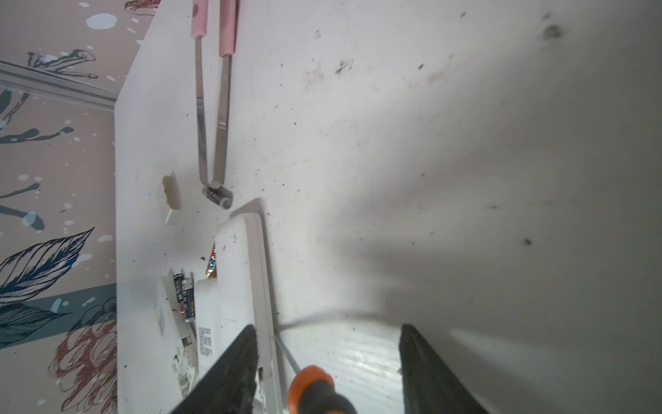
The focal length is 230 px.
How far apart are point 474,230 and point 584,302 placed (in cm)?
3.3

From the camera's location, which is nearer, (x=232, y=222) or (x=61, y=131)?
(x=232, y=222)

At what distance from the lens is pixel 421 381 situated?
0.239ft

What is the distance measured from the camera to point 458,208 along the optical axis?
89mm

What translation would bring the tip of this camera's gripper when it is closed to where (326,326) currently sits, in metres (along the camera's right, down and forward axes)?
(-0.001, 0.015, 0.038)

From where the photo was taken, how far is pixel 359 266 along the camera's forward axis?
118 millimetres

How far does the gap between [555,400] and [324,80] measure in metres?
0.16

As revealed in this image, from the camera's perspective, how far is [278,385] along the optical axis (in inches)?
5.90

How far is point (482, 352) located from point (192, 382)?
0.896ft

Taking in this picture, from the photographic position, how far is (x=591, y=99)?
67mm

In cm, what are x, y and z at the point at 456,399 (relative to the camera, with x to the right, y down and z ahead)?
(3.2, 4.7, 5.9)

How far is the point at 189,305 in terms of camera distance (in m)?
0.25

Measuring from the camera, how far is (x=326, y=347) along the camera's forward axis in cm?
13.1

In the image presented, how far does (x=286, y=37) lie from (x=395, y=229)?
0.14 m

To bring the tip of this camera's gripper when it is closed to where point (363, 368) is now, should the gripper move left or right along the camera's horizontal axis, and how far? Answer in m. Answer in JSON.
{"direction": "right", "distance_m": 0.018}

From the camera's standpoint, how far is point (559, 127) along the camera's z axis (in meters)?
0.07

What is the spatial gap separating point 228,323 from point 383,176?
151 millimetres

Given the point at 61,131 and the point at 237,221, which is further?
the point at 61,131

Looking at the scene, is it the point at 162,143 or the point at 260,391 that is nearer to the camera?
the point at 260,391

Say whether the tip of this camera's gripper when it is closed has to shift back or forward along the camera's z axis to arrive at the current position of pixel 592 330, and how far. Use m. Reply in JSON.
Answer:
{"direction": "back", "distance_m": 0.027}

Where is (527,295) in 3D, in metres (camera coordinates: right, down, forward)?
(0.065, 0.028, 0.076)

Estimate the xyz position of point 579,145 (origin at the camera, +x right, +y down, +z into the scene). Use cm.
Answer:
(7.4, -1.6, 6.9)

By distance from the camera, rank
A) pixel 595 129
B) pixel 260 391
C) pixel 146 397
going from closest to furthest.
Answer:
pixel 595 129, pixel 260 391, pixel 146 397

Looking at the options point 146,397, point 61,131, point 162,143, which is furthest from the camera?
point 61,131

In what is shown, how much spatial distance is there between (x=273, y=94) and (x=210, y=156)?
107 millimetres

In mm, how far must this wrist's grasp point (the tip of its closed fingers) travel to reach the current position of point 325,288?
38

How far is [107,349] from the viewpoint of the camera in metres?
0.60
